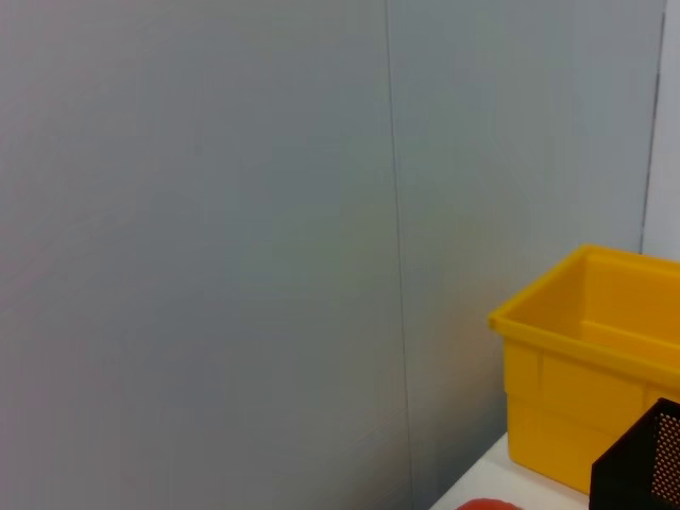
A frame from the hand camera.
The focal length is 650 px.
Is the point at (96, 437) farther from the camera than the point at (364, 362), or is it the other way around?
point at (364, 362)
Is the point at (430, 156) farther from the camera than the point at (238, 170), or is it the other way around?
point at (430, 156)
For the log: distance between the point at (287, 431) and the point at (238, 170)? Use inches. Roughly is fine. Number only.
6
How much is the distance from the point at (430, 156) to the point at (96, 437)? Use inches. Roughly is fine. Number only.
10
